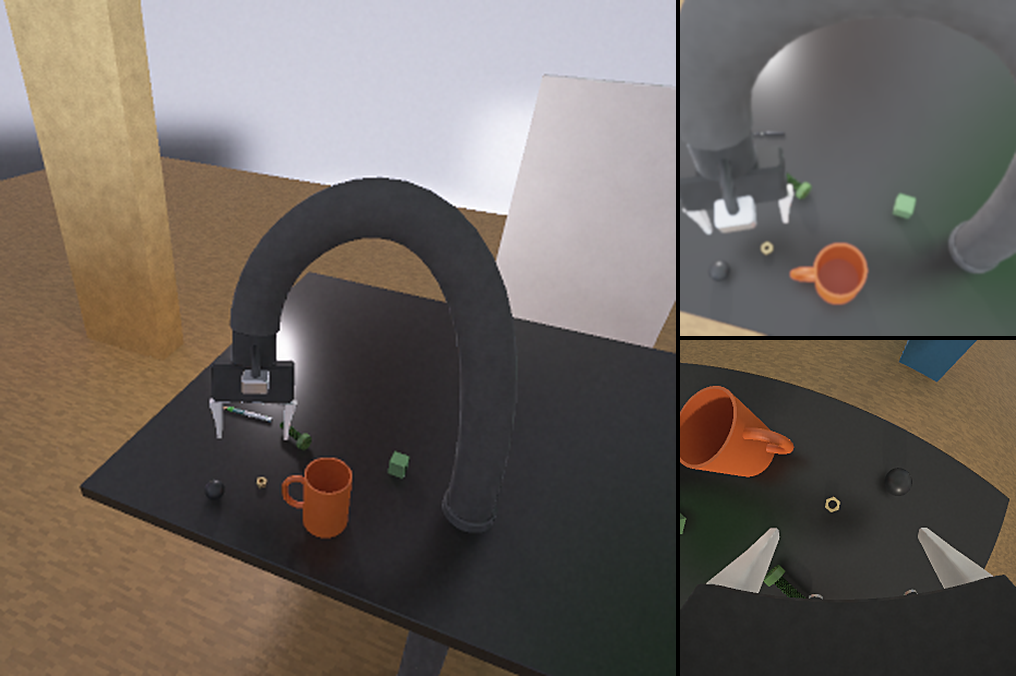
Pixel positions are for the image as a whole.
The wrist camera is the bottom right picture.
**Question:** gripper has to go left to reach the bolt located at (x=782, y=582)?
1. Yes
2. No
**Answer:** 1. Yes

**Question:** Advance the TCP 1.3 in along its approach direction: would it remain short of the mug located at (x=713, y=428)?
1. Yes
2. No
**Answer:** 1. Yes

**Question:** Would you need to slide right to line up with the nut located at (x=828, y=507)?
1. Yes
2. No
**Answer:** 2. No

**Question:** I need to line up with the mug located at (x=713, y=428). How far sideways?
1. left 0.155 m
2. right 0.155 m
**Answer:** 1. left 0.155 m

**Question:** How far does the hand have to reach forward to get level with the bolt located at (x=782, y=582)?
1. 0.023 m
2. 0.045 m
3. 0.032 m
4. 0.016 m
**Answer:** 2. 0.045 m

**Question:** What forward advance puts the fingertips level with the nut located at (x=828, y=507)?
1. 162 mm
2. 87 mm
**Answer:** 2. 87 mm

